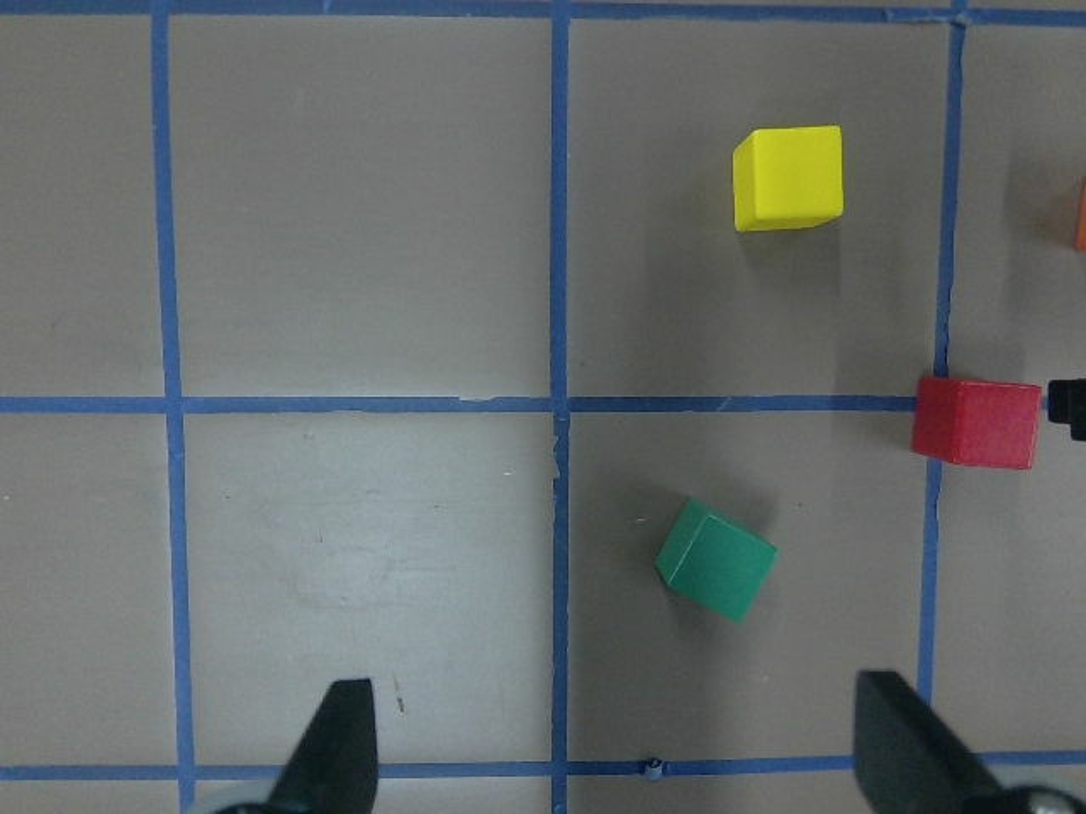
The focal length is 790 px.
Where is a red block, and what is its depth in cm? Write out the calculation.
Pixel: (971, 423)
Opposite edges: (972, 465), (979, 382)
Span in the image = √((979 - 972)² + (465 - 382)²) = 83 px
True span ≈ 4.8 cm
Distance = focal length · true span / span in the image = 790 · 4.8 / 83 = 45.7 cm
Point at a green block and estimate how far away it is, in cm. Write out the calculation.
Pixel: (715, 560)
Opposite edges: (669, 537), (760, 586)
Span in the image = √((760 - 669)² + (586 - 537)²) = 103 px
True span ≈ 6.0 cm
Distance = focal length · true span / span in the image = 790 · 6.0 / 103 = 46.0 cm
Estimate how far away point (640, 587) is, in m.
0.506
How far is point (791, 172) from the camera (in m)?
0.438
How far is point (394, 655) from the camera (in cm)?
50.5
